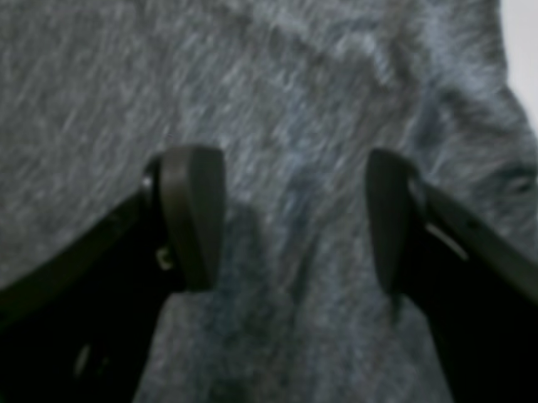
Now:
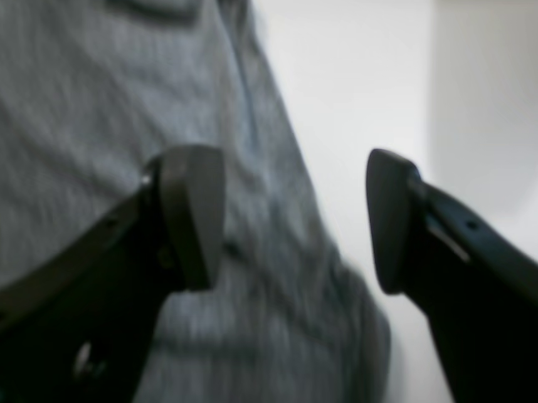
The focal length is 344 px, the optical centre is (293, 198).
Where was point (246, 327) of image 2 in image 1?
hidden
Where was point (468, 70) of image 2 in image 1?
out of view
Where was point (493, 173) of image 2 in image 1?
out of view
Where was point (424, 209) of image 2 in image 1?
on the gripper
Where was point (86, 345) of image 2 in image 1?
on the gripper
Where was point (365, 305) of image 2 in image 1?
out of view
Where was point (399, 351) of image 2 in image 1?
out of view
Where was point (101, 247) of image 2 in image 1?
on the gripper
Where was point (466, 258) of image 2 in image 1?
on the gripper
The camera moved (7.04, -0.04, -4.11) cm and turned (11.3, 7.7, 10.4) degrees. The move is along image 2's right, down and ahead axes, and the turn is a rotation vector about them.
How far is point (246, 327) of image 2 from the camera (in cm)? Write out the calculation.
Match in image 1: hidden, so can't triangulate
Depth ≈ 16.0 cm
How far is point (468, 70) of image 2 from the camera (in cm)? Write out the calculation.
Match in image 1: out of view, so can't triangulate
Depth ≈ 21.9 cm
